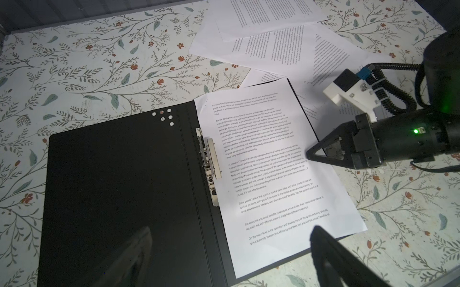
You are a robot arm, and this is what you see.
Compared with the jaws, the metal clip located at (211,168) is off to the left.
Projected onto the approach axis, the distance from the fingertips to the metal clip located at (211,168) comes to 170 mm.
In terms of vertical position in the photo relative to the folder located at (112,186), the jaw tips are further down.
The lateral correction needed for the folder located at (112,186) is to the left.
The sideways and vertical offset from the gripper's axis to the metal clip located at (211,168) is 29 mm left and 74 mm down.
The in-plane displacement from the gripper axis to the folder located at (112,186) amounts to 198 mm left and 96 mm down.
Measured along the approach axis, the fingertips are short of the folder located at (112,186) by 156 mm.
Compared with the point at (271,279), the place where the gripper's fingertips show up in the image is higher.
